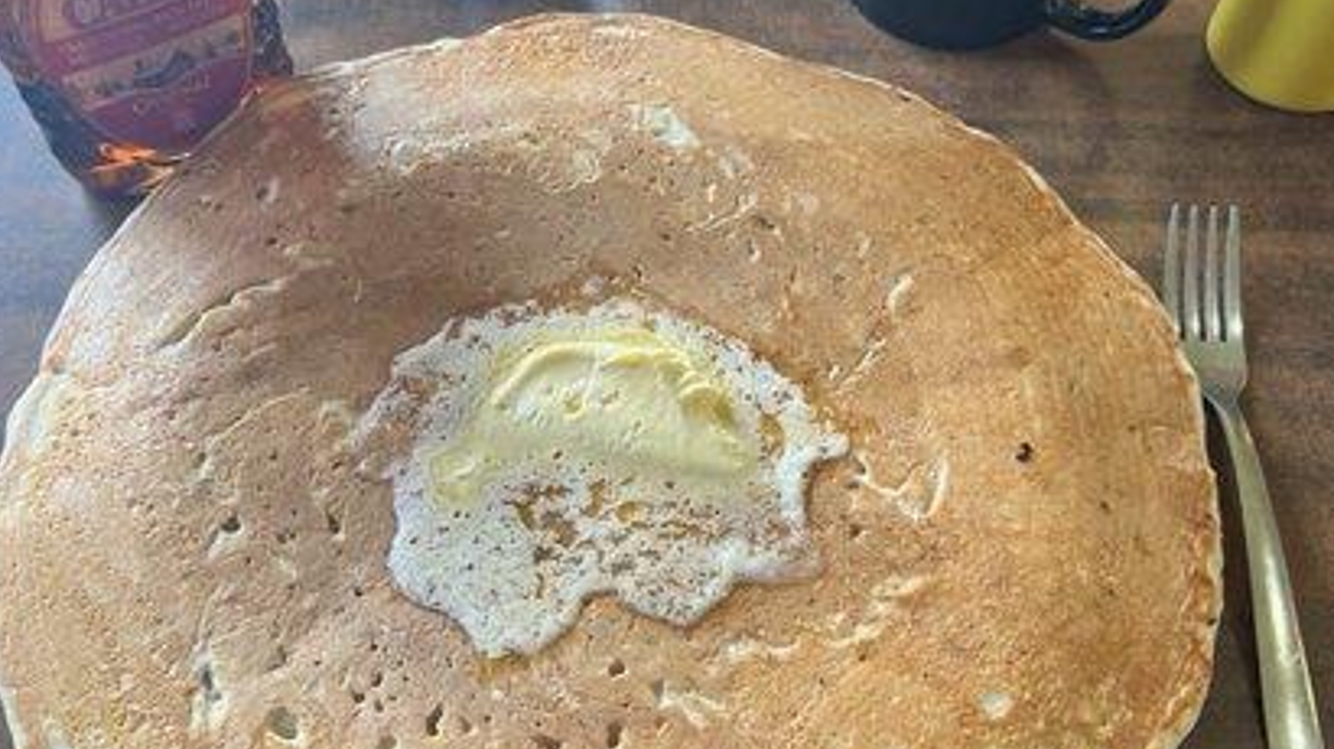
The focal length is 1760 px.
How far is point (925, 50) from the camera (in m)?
0.578
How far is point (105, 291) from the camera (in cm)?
48.3
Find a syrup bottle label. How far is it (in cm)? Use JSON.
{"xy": [141, 24], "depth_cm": 49.4}
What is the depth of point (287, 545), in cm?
44.5
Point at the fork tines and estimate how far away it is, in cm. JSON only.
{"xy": [1202, 271], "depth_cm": 51.1}
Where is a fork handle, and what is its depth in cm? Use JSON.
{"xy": [1277, 630], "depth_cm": 44.6}
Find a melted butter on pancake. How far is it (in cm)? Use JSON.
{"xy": [587, 470], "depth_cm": 45.2}
